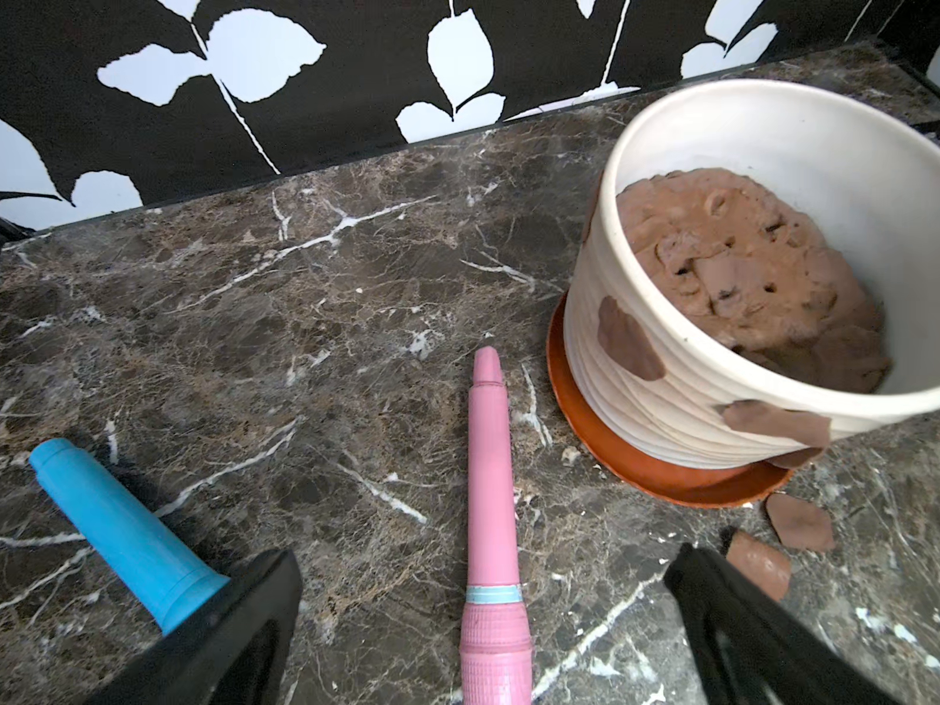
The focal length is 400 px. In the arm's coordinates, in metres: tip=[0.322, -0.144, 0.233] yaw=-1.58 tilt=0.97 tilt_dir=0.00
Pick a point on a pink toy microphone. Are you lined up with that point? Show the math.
Pink toy microphone: pixel (493, 633)
Going straight down, the gripper lands at: (489, 570)
Gap right in the picture ≈ 0.002 m
Gap up in the picture ≈ -0.030 m
Picture right, in the arm's axes = (cos(yaw), sin(yaw)) = (cos(-1.58), sin(-1.58)) = (-0.009, -1.000)
Picture up, in the arm's axes = (-sin(yaw), cos(yaw)) = (1.000, -0.009)
Move = gap right × picture right + gap up × picture up = 0.002 × (-0.009, -1.000) + (-0.030) × (1.000, -0.009) = (-0.030, -0.002) m
Goal = tip + move = (0.322, -0.144) + (-0.030, -0.002) = (0.292, -0.146) m
Length of the move = √((-0.030)² + (-0.002)²) = 0.030 m
Lined up (within 0.02 m)? 0.030 ≥ 0.02, so no
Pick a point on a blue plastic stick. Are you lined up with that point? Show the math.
Blue plastic stick: pixel (153, 561)
Going straight down, the gripper lands at: (489, 570)
Gap right in the picture ≈ -0.222 m
Gap up in the picture ≈ 0.005 m
Picture right, in the arm's axes = (cos(yaw), sin(yaw)) = (cos(-1.58), sin(-1.58)) = (-0.009, -1.000)
Picture up, in the arm's axes = (-sin(yaw), cos(yaw)) = (1.000, -0.009)
Move = gap right × picture right + gap up × picture up = -0.222 × (-0.009, -1.000) + 0.005 × (1.000, -0.009) = (0.007, 0.222) m
Goal = tip + move = (0.322, -0.144) + (0.007, 0.222) = (0.329, 0.078) m
Length of the move = √(0.007² + 0.222²) = 0.222 m
Lined up (within 0.02 m)? 0.222 ≥ 0.02, so no
